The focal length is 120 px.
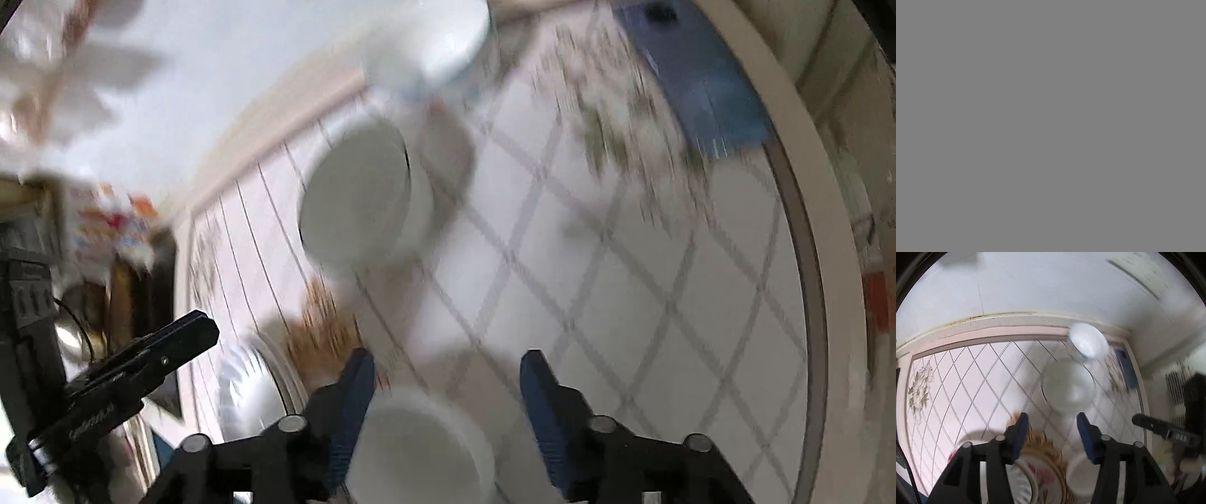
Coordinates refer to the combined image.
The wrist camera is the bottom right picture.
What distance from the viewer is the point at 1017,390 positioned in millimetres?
265

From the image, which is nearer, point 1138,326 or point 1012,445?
point 1012,445

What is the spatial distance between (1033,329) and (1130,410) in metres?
0.408

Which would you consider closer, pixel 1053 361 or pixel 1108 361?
pixel 1053 361

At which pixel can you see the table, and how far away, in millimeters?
(960,372), 238 millimeters

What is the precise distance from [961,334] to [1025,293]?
0.228 m

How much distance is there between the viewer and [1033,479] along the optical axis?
17.4 cm

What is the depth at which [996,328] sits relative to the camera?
296 mm

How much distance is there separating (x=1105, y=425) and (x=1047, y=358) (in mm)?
243

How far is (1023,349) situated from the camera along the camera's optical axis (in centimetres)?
30.0

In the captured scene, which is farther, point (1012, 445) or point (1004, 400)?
point (1004, 400)

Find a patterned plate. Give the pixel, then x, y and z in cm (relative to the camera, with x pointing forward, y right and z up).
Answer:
[1047,469], at (22.4, -1.1, -19.9)

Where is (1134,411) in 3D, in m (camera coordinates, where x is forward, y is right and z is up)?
(0.334, 0.289, -0.097)

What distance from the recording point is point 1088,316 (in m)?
0.335

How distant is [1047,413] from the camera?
0.266 meters

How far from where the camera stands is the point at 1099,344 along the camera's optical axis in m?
0.298

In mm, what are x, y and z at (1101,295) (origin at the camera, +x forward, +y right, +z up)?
(244, 140, 249)

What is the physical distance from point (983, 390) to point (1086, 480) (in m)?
0.352

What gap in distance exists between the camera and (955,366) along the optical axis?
0.237m
